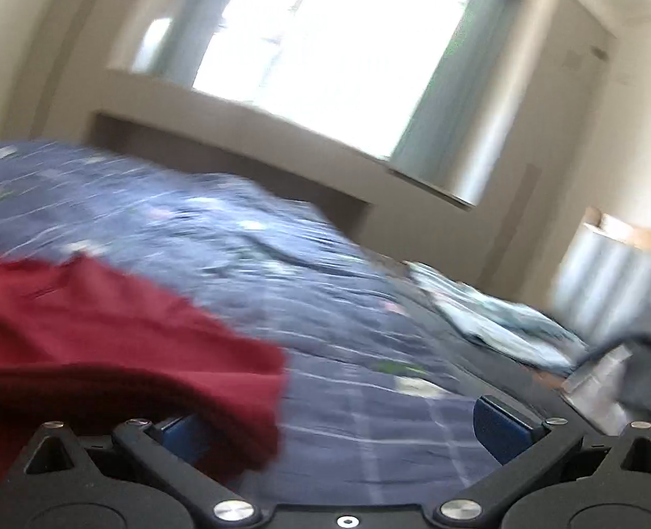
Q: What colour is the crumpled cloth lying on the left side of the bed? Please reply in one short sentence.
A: The crumpled cloth is red.
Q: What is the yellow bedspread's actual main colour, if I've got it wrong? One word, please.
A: Blue
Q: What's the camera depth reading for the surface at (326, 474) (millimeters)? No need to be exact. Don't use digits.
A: One hundred eighty millimetres.
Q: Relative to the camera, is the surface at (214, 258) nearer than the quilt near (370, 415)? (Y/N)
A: N.
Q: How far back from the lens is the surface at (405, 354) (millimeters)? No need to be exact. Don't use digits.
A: Three hundred ninety-one millimetres.
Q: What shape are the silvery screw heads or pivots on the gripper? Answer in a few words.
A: Round, like small discs
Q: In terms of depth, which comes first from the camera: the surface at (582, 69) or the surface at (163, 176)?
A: The surface at (163, 176).
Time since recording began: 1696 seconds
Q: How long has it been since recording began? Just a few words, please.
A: 1696 seconds
